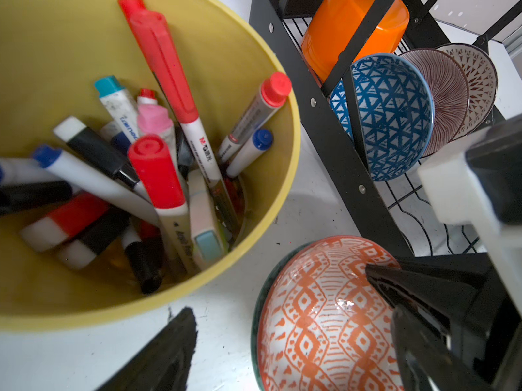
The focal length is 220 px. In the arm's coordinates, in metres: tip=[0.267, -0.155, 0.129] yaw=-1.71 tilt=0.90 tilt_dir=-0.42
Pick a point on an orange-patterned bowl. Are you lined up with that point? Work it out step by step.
Orange-patterned bowl: at (323, 345)
Spot straight below the gripper: (247, 301)
Error right in the picture ≈ 0.045 m
Error up in the picture ≈ -0.024 m
Picture right, in the arm's axes = (cos(yaw), sin(yaw)) = (cos(-1.71), sin(-1.71)) = (-0.139, -0.990)
Picture up, in the arm's axes = (-sin(yaw), cos(yaw)) = (0.990, -0.139)
Move = error right * picture right + error up * picture up = 0.045 * (-0.139, -0.990) + (-0.024) * (0.990, -0.139) = (-0.030, -0.041) m
New position = tip + move = (0.267, -0.155) + (-0.030, -0.041) = (0.237, -0.196) m
Distance to move = sqrt((-0.030)^2 + (-0.041)^2) = 0.051 m
Lined up (within 0.02 m)? 0.051 >= 0.02, so no
